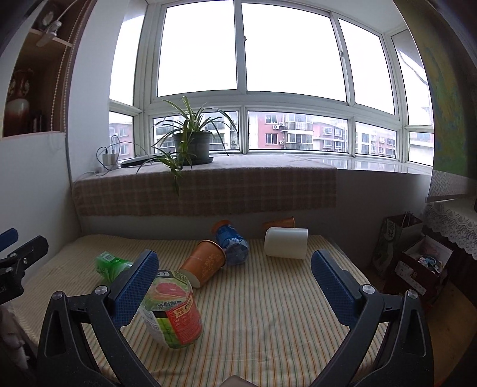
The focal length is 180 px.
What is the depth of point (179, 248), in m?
0.458
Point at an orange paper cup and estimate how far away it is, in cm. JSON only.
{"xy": [204, 263], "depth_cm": 32.2}
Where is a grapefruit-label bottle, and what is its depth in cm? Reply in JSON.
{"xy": [171, 310], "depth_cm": 16.7}
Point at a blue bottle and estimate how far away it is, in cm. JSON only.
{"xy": [231, 242], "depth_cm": 38.0}
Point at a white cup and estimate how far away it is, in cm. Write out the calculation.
Pixel: (286, 243)
Edges: (284, 258), (287, 227)
Size in pixels = √((287 - 284)² + (258 - 227)²) = 31 px
Physical size ≈ 7.0 cm
Distance = focal length · physical size / size in pixels = 180 · 7.0 / 31 = 40.6 cm
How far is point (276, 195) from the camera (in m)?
0.521
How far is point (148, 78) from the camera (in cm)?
100.9
